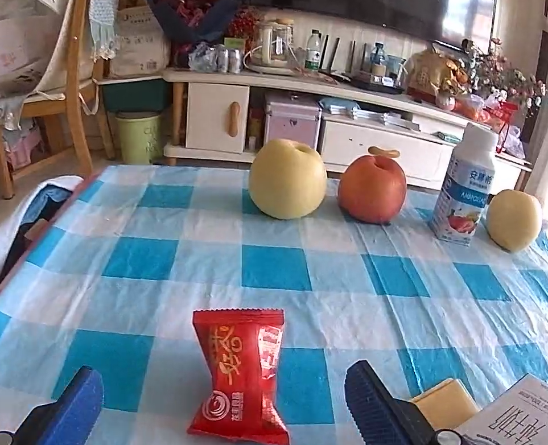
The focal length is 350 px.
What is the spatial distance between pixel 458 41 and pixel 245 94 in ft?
3.803

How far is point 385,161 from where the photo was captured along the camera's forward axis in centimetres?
36.8

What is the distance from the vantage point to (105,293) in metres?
0.234

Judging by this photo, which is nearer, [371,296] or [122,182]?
[371,296]

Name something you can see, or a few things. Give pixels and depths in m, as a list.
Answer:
- desk (285, 267): 0.290 m
- red snack wrapper (237, 378): 0.164 m

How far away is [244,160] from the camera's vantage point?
4.770ft

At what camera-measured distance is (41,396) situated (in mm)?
151

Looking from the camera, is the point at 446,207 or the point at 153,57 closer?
the point at 446,207

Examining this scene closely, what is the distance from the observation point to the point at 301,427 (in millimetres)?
169

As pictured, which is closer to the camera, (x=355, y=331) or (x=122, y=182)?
(x=355, y=331)

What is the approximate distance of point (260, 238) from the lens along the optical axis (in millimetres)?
324

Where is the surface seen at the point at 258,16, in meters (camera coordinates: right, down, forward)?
(-0.035, -0.944, 1.397)

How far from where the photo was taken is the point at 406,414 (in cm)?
7.8

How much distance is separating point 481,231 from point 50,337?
491 mm

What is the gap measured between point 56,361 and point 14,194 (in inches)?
57.22

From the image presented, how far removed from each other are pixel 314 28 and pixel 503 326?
5.106 feet

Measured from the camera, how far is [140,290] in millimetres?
243

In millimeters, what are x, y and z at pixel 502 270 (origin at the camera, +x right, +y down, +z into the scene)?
(270, 44, 342)
